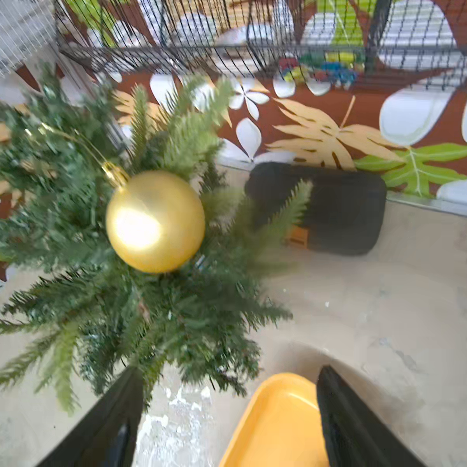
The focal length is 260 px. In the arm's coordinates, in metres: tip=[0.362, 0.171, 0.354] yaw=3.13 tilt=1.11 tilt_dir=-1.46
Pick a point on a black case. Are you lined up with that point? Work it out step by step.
Black case: pixel (342, 221)
Spot straight below the gripper: (284, 424)
Gap right in the picture: about 0.125 m
Gap up in the picture: about 0.252 m
Picture right, in the arm's axes = (cos(yaw), sin(yaw)) = (cos(3.13), sin(3.13)) = (-1.000, 0.012)
Picture up, in the arm's axes = (-sin(yaw), cos(yaw)) = (-0.012, -1.000)
Move = gap right * picture right + gap up * picture up = 0.125 * (-1.000, 0.012) + 0.252 * (-0.012, -1.000) = (-0.128, -0.251) m
New position = tip + move = (0.362, 0.171) + (-0.128, -0.251) = (0.234, -0.080) m
Length of the move = sqrt((-0.128)^2 + (-0.251)^2) = 0.282 m
Lined up (within 0.02 m)? 0.282 >= 0.02, so no
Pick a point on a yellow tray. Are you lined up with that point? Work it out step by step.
Yellow tray: pixel (277, 436)
Spot straight below the gripper: (284, 424)
Gap right in the picture: about -0.012 m
Gap up in the picture: about -0.013 m
Picture right, in the arm's axes = (cos(yaw), sin(yaw)) = (cos(3.13), sin(3.13)) = (-1.000, 0.012)
Picture up, in the arm's axes = (-sin(yaw), cos(yaw)) = (-0.012, -1.000)
Move = gap right * picture right + gap up * picture up = -0.012 * (-1.000, 0.012) + (-0.013) * (-0.012, -1.000) = (0.012, 0.013) m
New position = tip + move = (0.362, 0.171) + (0.012, 0.013) = (0.374, 0.184) m
Length of the move = sqrt(0.012^2 + 0.013^2) = 0.018 m
Lined up (within 0.02 m)? 0.018 < 0.02, so yes
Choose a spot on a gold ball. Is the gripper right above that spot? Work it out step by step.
Gold ball: pixel (155, 226)
Spot straight below the gripper: (284, 424)
Gap right in the picture: about -0.040 m
Gap up in the picture: about 0.070 m
Picture right, in the arm's axes = (cos(yaw), sin(yaw)) = (cos(3.13), sin(3.13)) = (-1.000, 0.012)
Picture up, in the arm's axes = (-sin(yaw), cos(yaw)) = (-0.012, -1.000)
Move = gap right * picture right + gap up * picture up = -0.040 * (-1.000, 0.012) + 0.070 * (-0.012, -1.000) = (0.039, -0.070) m
New position = tip + move = (0.362, 0.171) + (0.039, -0.070) = (0.401, 0.101) m
Length of the move = sqrt(0.039^2 + (-0.070)^2) = 0.080 m
Lined up (within 0.02 m)? 0.080 >= 0.02, so no
